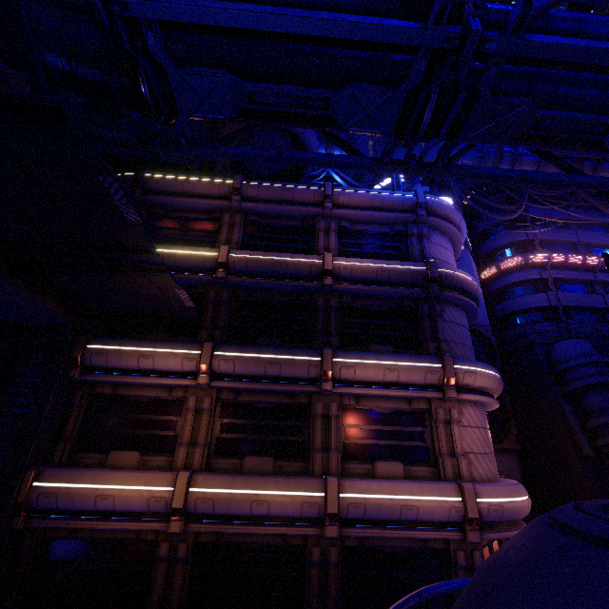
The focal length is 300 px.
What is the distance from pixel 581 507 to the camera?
310 cm

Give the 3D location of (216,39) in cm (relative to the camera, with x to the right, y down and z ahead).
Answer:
(-152, -457, 525)

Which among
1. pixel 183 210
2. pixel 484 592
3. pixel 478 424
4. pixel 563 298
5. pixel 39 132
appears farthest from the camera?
pixel 563 298

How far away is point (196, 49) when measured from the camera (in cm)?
518

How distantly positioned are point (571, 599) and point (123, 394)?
547 inches

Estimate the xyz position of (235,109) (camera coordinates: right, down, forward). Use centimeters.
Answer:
(-119, -337, 527)

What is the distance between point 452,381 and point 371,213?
30.1 feet

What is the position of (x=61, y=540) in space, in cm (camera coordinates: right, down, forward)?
(-828, 806, 1038)

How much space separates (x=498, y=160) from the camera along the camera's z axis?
28922mm

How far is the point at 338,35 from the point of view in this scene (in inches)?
166

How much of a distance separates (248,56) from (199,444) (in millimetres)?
11783

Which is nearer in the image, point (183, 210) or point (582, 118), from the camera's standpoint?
point (582, 118)

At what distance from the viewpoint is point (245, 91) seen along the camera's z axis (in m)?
5.04

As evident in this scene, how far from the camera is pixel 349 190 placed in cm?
1641

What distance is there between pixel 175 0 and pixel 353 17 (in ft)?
7.74

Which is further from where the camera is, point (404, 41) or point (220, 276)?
point (220, 276)

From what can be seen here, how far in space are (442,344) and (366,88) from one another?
11522 millimetres

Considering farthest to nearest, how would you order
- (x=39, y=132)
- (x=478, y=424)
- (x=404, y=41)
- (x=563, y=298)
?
(x=563, y=298) → (x=478, y=424) → (x=39, y=132) → (x=404, y=41)

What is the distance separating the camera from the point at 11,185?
6.11m

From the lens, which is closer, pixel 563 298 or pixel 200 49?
pixel 200 49

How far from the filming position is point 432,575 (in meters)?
10.6

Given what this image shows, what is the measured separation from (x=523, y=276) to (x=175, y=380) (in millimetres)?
32948

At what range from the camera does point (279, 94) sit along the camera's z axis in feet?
16.7
